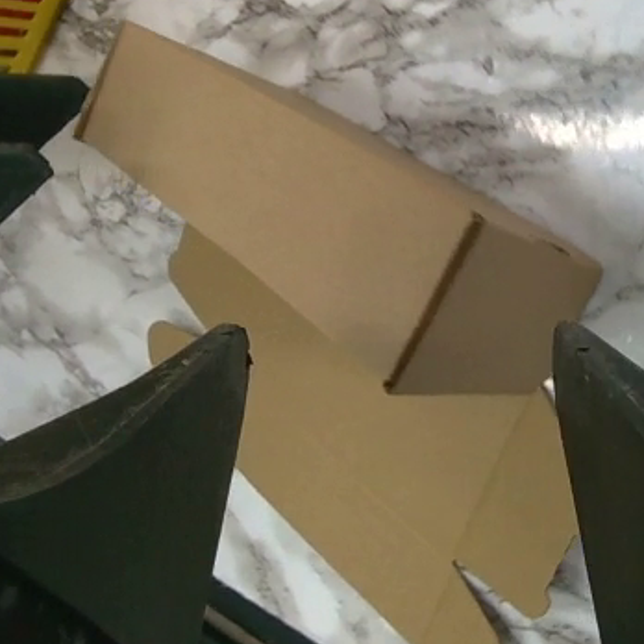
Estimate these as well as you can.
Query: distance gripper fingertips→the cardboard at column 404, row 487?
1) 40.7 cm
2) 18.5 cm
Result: 2
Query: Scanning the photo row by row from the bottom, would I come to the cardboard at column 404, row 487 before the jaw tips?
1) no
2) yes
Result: 2
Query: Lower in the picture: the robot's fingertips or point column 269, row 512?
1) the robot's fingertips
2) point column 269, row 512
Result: 2
